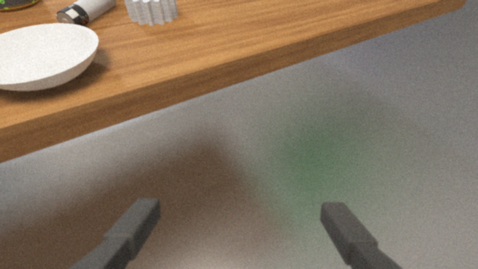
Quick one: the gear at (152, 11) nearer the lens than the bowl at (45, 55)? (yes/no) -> no
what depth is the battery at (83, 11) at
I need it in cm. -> approximately 21.7 centimetres
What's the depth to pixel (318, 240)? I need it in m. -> approximately 0.714 metres
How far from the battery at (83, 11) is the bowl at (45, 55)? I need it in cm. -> approximately 6.4 centimetres
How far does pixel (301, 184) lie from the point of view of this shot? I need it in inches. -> approximately 33.2 inches
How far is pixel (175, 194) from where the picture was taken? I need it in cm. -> approximately 79.5 centimetres
